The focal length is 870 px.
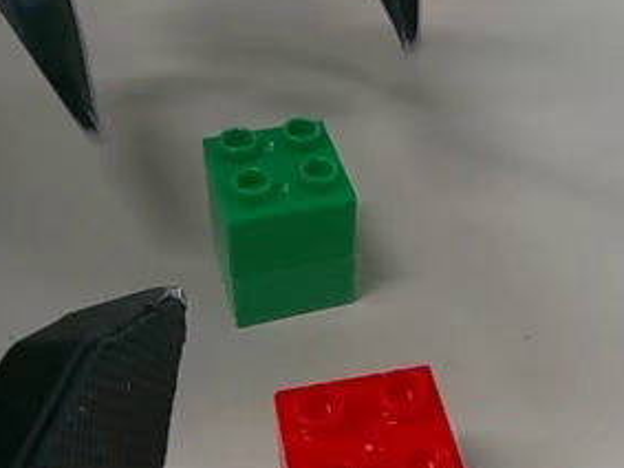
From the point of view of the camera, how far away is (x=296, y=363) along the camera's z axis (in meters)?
0.203

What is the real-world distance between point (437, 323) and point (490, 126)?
78 mm

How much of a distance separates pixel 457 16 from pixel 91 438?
0.843 feet

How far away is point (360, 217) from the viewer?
23.4 cm

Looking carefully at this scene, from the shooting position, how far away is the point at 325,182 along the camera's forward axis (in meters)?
0.190

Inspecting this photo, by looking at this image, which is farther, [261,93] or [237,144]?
[261,93]

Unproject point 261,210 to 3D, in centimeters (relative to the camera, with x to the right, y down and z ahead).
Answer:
(-1.0, -0.5, 18.8)

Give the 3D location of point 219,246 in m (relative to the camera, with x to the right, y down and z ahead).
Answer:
(-0.021, 0.003, 0.210)

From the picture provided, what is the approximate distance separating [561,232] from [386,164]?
2.08 inches

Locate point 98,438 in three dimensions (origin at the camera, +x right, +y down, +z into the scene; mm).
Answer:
(-18, 17, 77)

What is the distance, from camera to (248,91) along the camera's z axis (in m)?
0.271

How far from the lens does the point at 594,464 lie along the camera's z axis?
0.181m

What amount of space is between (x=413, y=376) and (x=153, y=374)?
71 millimetres

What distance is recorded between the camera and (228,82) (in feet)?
0.897

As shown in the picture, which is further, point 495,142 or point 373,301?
point 495,142

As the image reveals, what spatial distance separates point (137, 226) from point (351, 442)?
0.107 metres

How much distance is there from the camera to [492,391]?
19.5cm

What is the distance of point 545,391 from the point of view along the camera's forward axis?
7.66 inches

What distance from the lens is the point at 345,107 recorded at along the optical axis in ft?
0.873

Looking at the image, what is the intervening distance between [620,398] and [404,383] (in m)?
0.067

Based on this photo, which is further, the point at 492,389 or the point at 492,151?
the point at 492,151
